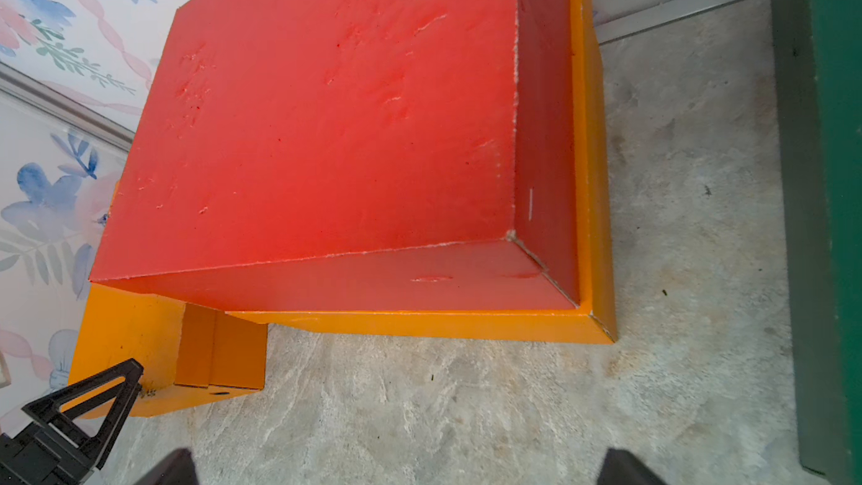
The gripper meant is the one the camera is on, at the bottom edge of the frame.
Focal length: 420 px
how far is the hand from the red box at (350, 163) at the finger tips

13.5 cm

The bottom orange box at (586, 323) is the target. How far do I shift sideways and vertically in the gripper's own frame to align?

right: 10.5 cm, down: 6.9 cm

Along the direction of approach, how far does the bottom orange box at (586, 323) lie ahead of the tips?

14.1 cm

